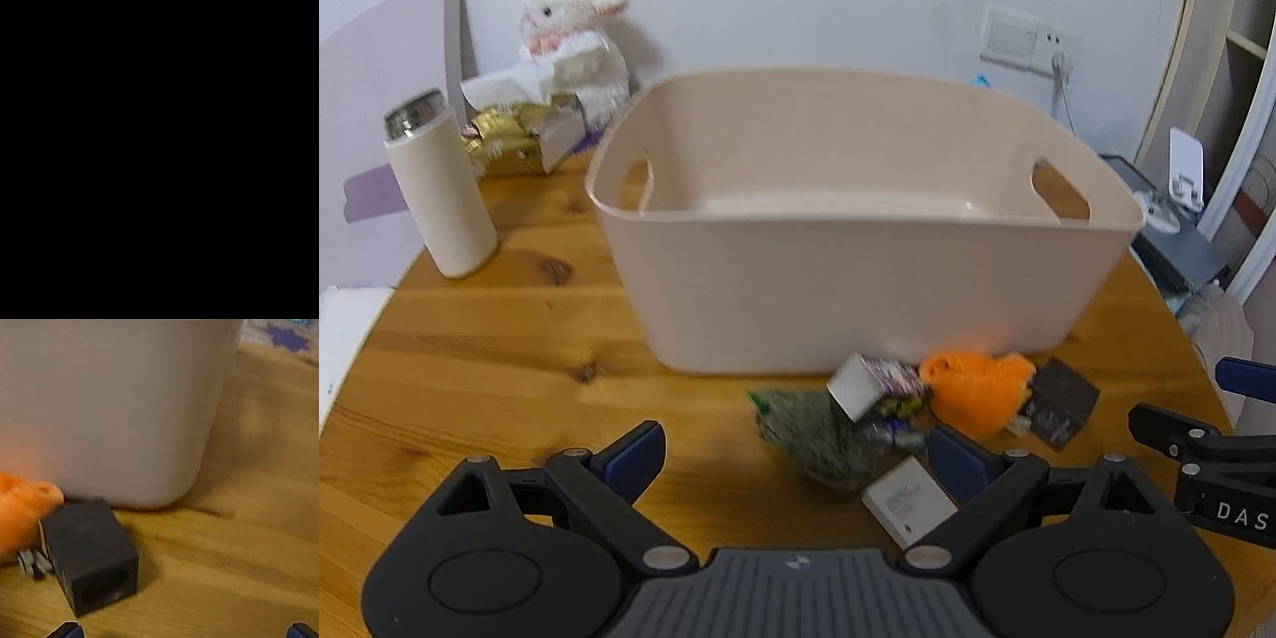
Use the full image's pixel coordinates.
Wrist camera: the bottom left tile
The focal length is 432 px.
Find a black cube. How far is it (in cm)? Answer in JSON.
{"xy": [93, 554], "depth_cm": 18.1}
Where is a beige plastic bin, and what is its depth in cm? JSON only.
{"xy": [22, 368], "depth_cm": 16.4}
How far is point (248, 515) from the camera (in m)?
0.256
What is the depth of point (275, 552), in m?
0.240
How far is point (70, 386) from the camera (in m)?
0.171
